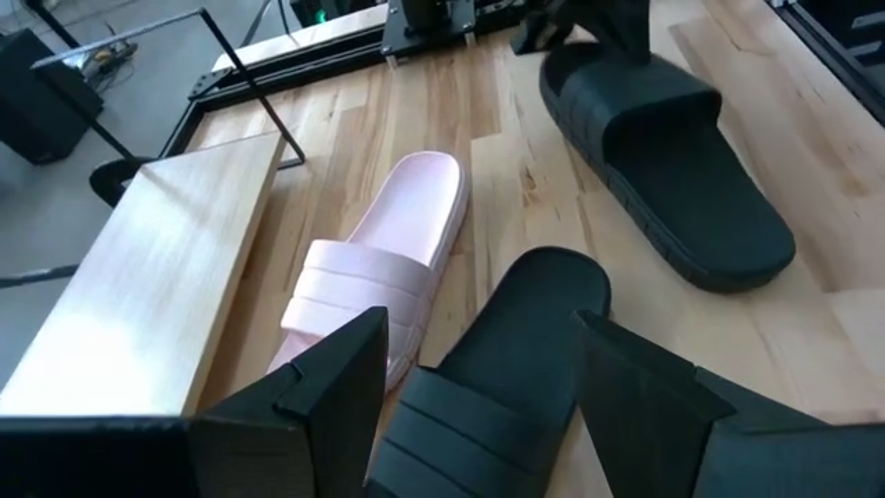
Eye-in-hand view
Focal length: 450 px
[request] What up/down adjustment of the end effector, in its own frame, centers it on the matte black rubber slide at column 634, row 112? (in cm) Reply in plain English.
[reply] Move 4.0cm up.
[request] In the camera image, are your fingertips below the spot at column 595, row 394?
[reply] No.
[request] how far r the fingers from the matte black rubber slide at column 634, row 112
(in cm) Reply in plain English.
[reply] My estimate: 28.8cm.
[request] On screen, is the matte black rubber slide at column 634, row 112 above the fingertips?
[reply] Yes.
